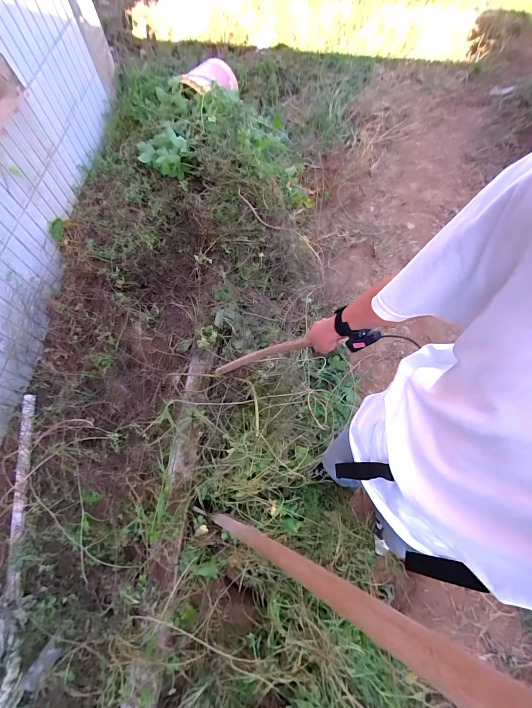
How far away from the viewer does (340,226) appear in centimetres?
171.9

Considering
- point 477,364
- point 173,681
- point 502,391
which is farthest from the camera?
point 173,681

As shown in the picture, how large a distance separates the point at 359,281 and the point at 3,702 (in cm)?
215.0

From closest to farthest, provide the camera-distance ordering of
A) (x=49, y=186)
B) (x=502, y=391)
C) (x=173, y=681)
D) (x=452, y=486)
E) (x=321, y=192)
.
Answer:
(x=502, y=391)
(x=452, y=486)
(x=173, y=681)
(x=49, y=186)
(x=321, y=192)

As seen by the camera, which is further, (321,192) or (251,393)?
(321,192)

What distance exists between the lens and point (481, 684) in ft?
0.673

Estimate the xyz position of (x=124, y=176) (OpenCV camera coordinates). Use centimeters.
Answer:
(-72.2, -90.7, 158.4)

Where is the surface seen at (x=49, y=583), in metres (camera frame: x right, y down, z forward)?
(-0.800, 0.847, 1.148)

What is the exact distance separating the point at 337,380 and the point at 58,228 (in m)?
1.500

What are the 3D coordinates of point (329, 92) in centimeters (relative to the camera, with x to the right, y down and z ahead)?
(38.9, -160.6, 191.1)

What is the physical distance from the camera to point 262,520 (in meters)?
1.032

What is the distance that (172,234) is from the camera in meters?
1.541

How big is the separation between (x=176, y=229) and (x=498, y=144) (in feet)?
6.529

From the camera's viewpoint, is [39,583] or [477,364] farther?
[39,583]

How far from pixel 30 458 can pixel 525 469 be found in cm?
157.6

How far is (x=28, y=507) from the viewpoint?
47.32 inches

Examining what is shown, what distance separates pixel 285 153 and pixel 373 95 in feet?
2.584

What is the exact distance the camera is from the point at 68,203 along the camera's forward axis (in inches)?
60.96

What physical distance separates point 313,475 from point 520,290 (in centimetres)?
110.3

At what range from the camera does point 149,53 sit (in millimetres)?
1994

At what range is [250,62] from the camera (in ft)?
5.855

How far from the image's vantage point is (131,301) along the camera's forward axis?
1330 millimetres

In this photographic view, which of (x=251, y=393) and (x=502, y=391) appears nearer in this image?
(x=502, y=391)
